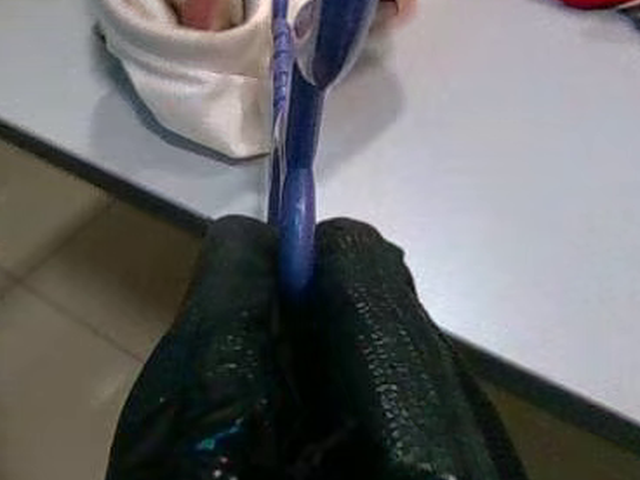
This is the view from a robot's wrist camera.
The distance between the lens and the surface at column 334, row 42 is 2.7in.
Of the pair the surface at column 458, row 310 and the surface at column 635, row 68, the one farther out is the surface at column 635, row 68.
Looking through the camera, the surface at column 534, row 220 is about 11.0in away.
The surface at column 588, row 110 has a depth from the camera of 13.2in.
